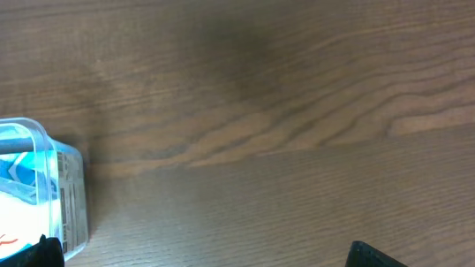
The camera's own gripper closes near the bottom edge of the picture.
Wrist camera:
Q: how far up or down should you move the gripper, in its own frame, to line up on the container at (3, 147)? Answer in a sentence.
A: The gripper's vertical error to the container at (3, 147), expressed in its own frame, is 3 cm down.
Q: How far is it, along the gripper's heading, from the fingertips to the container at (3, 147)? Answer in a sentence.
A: The gripper's remaining advance to be level with the container is 18 cm.
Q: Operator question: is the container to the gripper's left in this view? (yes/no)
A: yes
